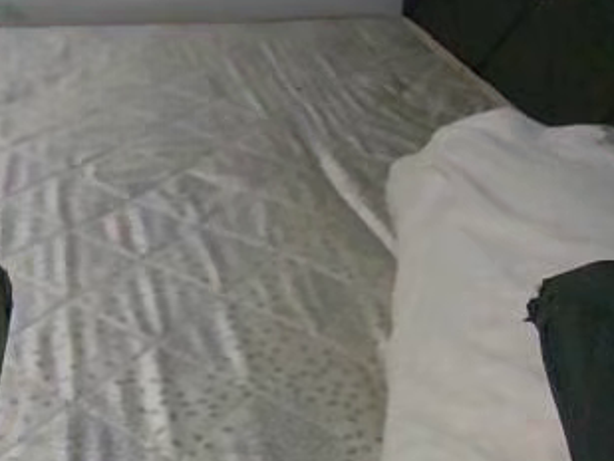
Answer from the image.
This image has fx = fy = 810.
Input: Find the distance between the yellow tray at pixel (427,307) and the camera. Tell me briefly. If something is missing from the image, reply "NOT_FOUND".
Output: NOT_FOUND
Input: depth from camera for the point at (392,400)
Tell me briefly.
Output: Depth: 22.0 inches.
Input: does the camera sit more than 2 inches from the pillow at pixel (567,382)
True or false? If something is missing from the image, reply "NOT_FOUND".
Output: True.
